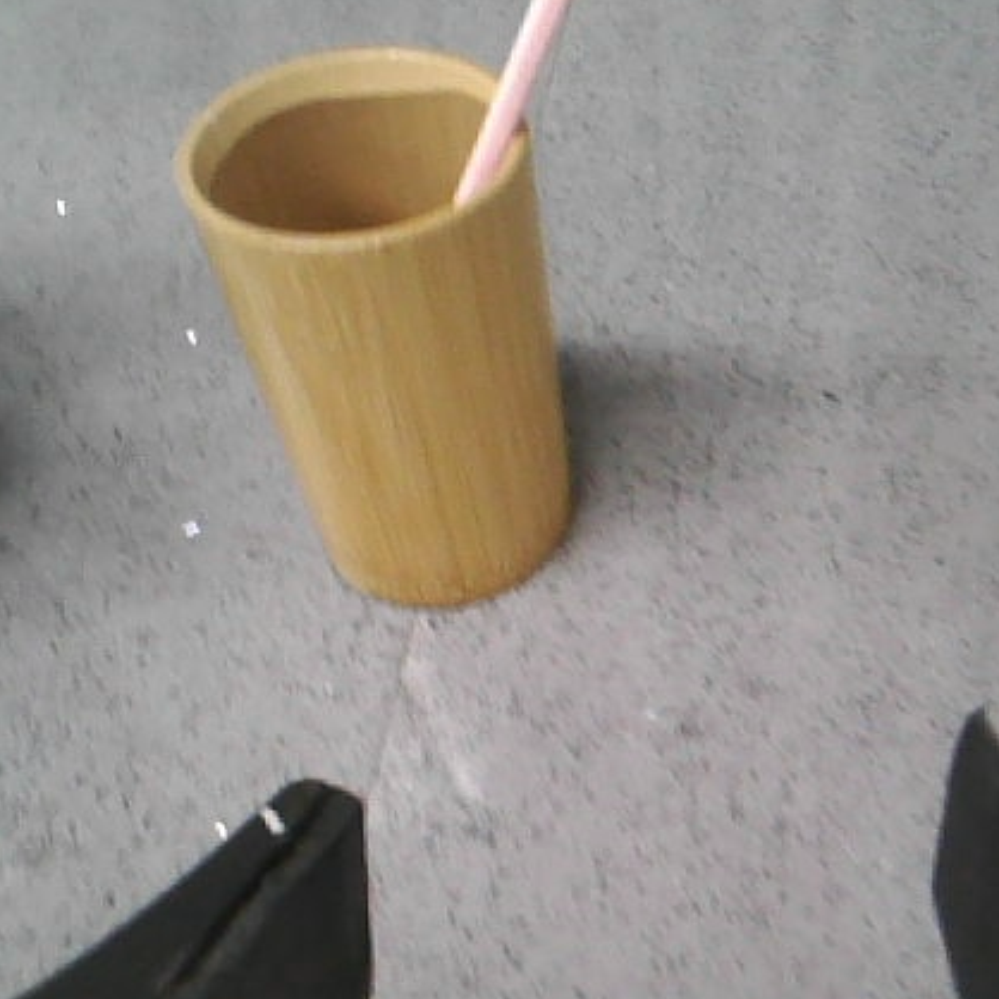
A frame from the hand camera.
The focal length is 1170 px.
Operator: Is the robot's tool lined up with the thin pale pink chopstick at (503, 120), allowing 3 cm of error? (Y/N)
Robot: N
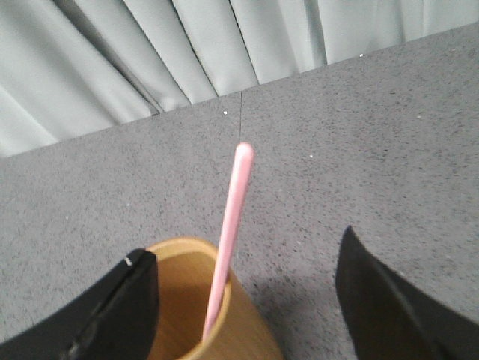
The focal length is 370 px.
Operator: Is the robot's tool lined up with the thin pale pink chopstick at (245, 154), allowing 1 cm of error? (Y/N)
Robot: N
